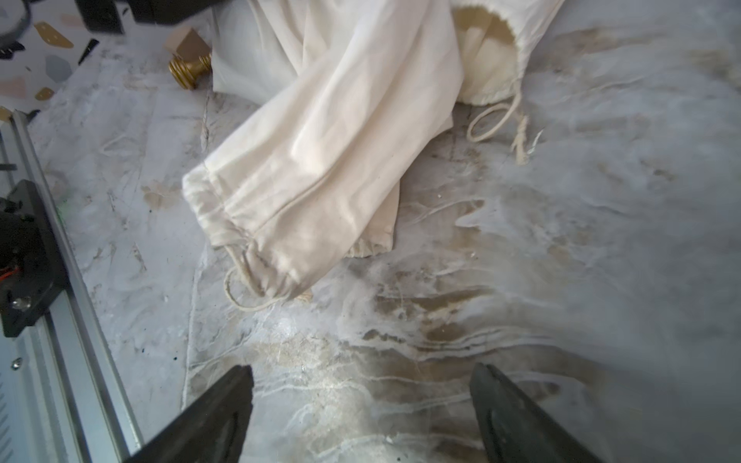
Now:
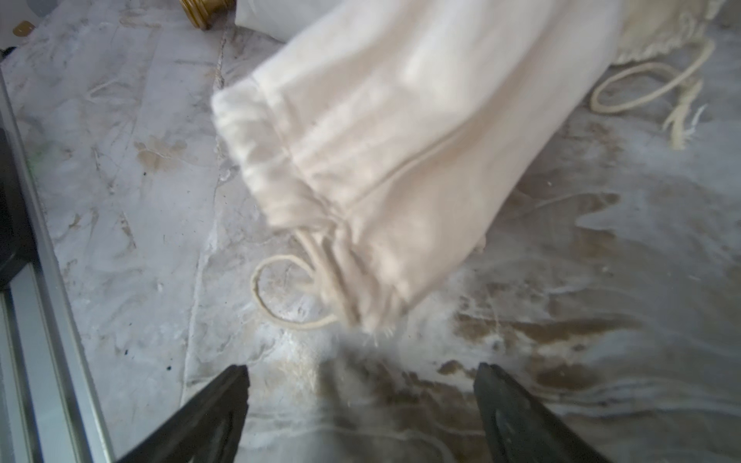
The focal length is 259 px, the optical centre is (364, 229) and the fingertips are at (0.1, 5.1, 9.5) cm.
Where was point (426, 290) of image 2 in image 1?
[313, 275]
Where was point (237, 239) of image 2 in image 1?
[222, 256]
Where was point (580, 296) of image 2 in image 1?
[456, 275]
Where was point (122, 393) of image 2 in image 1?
[141, 381]
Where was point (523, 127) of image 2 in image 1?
[380, 170]
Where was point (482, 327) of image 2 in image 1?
[392, 304]
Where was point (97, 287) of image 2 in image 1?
[118, 304]
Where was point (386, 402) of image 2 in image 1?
[327, 364]
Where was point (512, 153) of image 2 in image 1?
[374, 187]
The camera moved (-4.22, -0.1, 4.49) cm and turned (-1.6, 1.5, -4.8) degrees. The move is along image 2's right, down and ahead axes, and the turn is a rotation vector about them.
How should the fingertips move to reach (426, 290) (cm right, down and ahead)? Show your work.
Match in image 1: (313, 275)
Lens distortion: small
With the camera's turn undone = (313, 275) rotated by (1.6, -1.5, 4.8) degrees = (303, 263)
Parallax in x = 303 - 426 = -123 px
Pixels from centre = 303 - 364 = -61 px
Depth = (focal length * move right - pixels from centre * move ahead) / parallax = (259 * (-4.22) - (-61) * 4.49) / (-123) = (-1092.98 - (-273.89)) / (-123) = -819.09 / (-123) = 6.7 cm
Right of the camera ~ 1.6 cm
Down from the camera ~ 1.4 cm
From the fingertips = (right, down, depth) - fingertips = (1.6, 1.4, 6.7) - (0.1, 5.1, 9.5) = (1.5, -3.7, -2.8) cm
Between the fingers? no
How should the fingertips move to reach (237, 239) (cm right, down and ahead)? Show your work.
Match in image 1: (222, 256)
Lens distortion: small
With the camera's turn undone = (222, 256) rotated by (1.6, -1.5, 4.8) degrees = (212, 237)
Parallax in x = 212 - 237 = -25 px
Pixels from centre = 212 - 364 = -152 px
Depth = (focal length * move right - pixels from centre * move ahead) / parallax = (259 * (-4.22) - (-152) * 4.49) / (-25) = (-1092.98 - (-682.48)) / (-25) = -410.5 / (-25) = 16.4 cm
Right of the camera = (x - centre x) * depth / focal length = (237 - 364) * 16.4 / 259 = -8.0 cm
Down from the camera = (y - centre y) * depth / focal length = (239 - 229) * 16.4 / 259 = 0.6 cm
From the fingertips = (right, down, depth) - fingertips = (-8.0, 0.6, 16.4) - (0.1, 5.1, 9.5) = (-8.1, -4.5, 6.9) cm
Between the fingers? no
